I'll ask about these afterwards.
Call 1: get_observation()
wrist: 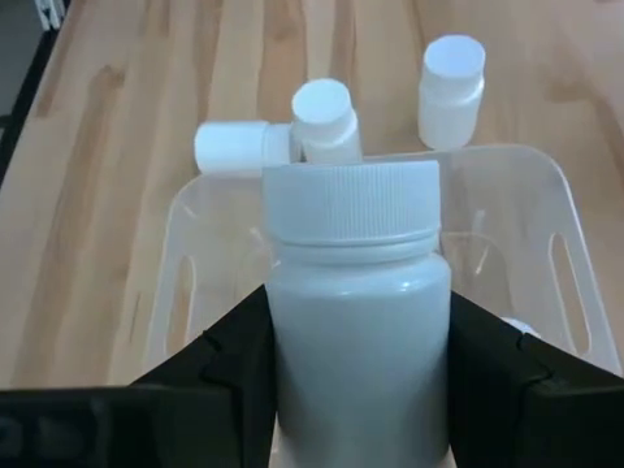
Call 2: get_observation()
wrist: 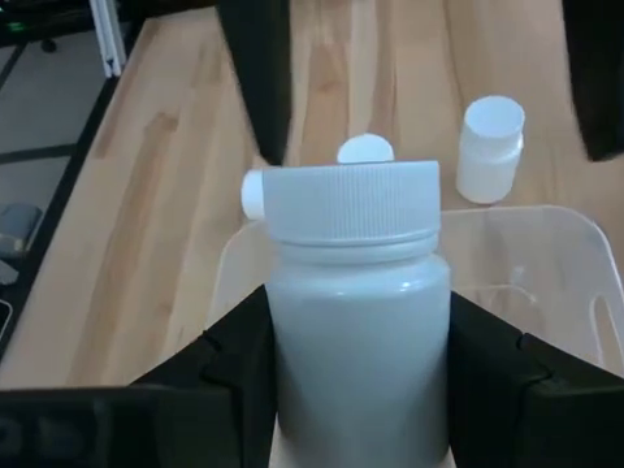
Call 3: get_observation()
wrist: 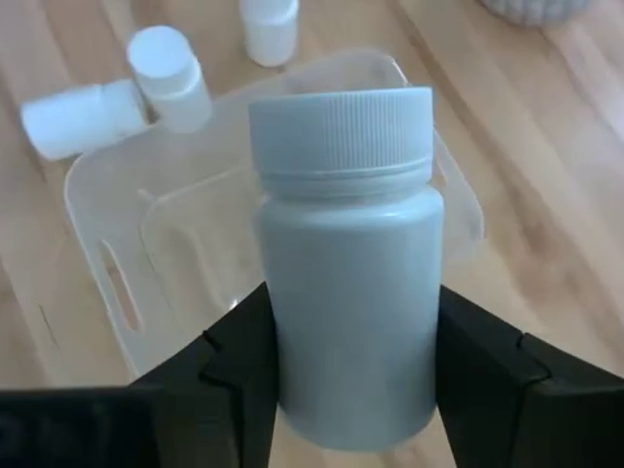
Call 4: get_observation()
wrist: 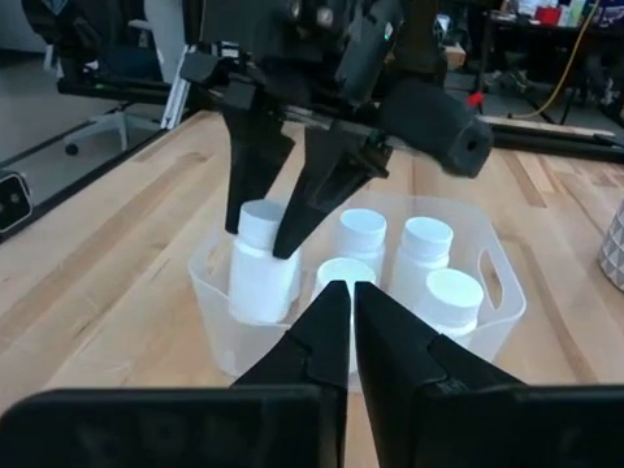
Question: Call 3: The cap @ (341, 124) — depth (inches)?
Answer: about 2.9 inches

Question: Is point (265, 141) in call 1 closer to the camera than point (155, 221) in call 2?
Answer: yep

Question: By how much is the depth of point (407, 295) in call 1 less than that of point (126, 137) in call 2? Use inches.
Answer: 14.6 inches

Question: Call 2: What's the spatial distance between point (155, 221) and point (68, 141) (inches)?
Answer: about 70.5 inches

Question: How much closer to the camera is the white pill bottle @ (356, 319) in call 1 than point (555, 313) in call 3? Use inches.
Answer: 9.1 inches

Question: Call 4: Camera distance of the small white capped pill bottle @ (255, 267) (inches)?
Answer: about 9.6 inches

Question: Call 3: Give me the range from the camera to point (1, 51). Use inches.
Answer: about 12.6 inches

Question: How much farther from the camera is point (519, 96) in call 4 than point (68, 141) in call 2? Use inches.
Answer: 81.8 inches

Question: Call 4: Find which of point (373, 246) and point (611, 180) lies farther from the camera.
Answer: point (611, 180)

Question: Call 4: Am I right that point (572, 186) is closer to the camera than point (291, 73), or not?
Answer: nope

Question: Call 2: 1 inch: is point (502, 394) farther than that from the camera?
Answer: yep

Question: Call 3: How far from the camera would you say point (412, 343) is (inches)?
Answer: about 3.3 inches

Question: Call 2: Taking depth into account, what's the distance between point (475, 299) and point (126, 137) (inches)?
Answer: about 14.6 inches

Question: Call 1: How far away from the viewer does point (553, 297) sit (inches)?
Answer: about 9.8 inches

